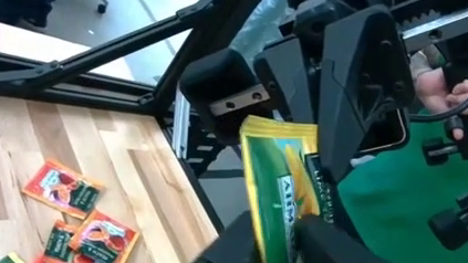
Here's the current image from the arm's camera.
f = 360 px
how wide would u say the orange-red sachet at pixel column 103, row 239 is
Measure in cm. Tell me briefly.

About 6.6 cm, judging by the image.

